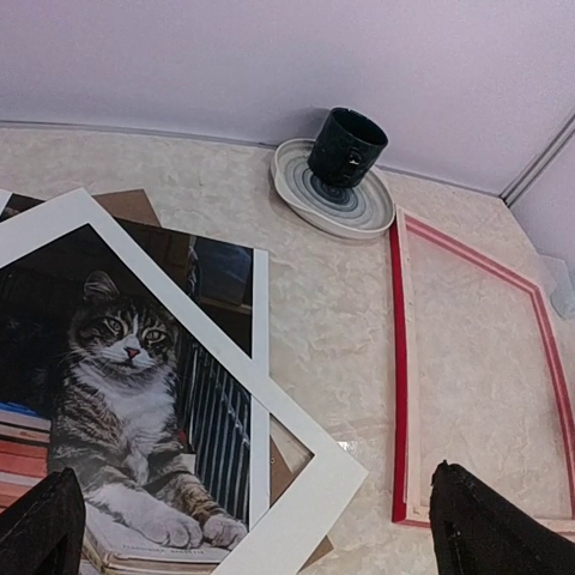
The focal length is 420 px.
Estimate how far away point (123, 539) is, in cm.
24.9
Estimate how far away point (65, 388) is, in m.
0.30
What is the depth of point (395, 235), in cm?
54.8
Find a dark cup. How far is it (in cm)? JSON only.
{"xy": [350, 143], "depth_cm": 50.8}
